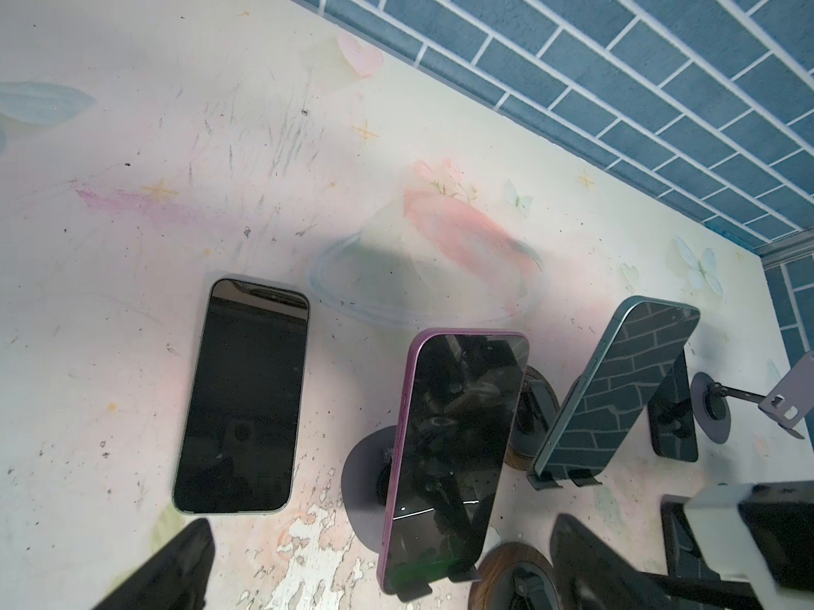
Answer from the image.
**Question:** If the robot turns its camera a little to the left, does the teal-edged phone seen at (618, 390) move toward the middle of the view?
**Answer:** no

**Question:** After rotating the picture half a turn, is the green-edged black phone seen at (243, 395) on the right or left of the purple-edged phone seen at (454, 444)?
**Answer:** right

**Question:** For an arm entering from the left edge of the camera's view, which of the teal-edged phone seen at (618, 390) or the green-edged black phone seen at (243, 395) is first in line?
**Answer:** the green-edged black phone

